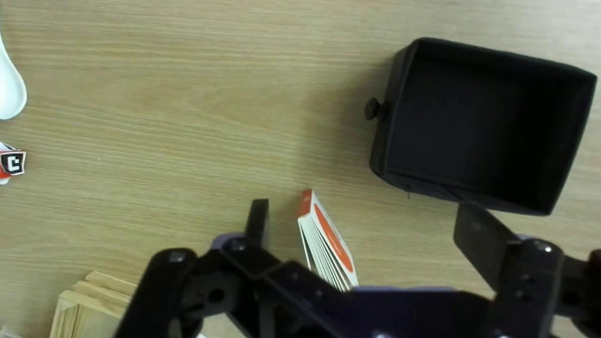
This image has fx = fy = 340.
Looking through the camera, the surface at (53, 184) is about 41.7 centimetres away.
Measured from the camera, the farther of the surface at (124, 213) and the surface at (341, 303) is the surface at (124, 213).
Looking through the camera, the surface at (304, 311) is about 8.0 centimetres away.
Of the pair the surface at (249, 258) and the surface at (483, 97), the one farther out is the surface at (483, 97).
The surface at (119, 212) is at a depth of 41.8 centimetres.
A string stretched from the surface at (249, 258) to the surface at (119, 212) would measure 37.1 centimetres.
